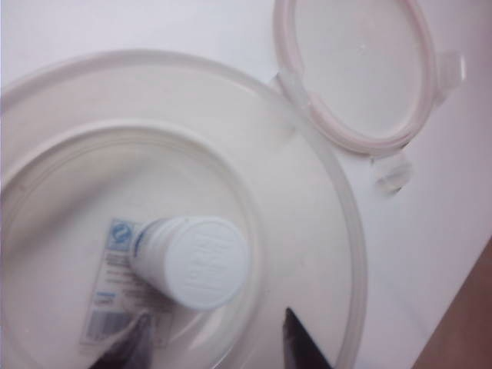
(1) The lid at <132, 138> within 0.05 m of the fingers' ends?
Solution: No
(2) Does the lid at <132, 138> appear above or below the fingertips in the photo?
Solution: Above
